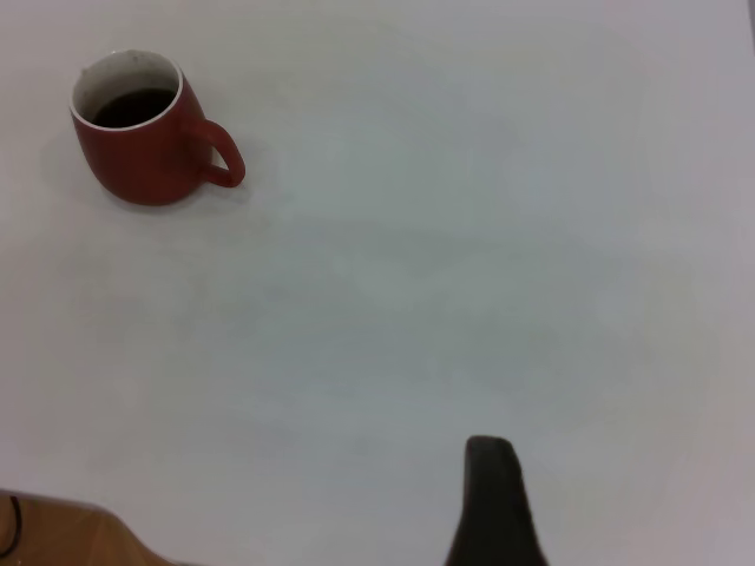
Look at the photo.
Ignoring the half of the frame that the red cup is missing from, which half remains to look at, left or right?
Answer:
left
If the handle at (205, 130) were shoved to the left across the picture, would it head toward the middle or the edge?
Answer:
the edge
